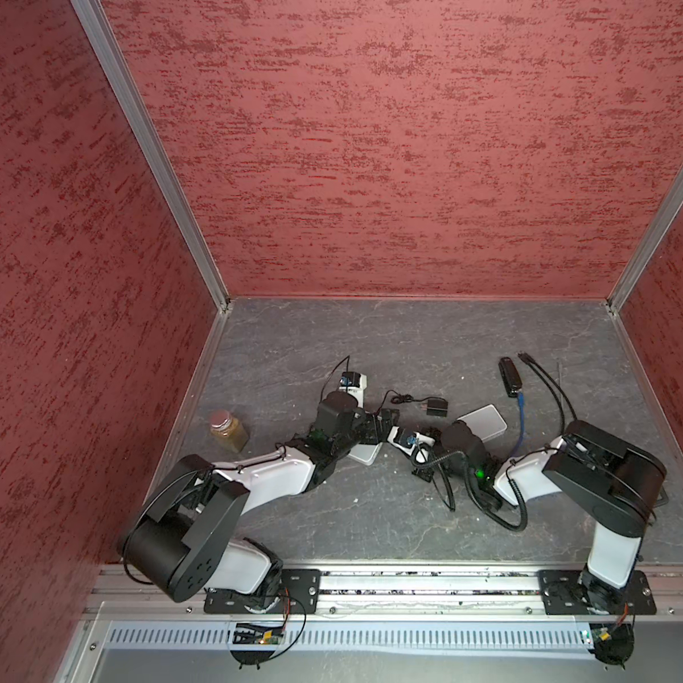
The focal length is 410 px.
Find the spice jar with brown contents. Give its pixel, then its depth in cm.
(232, 430), 87.0 cm
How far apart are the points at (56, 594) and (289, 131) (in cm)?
94.6
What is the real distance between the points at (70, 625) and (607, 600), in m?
0.894
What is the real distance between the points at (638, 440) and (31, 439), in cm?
116.4
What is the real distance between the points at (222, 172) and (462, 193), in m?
0.570
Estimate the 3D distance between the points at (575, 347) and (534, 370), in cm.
15.6
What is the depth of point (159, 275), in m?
0.959
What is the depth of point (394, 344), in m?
1.139
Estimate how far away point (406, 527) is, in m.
0.828
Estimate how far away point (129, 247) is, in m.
0.852
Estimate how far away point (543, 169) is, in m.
0.954
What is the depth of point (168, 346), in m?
0.997
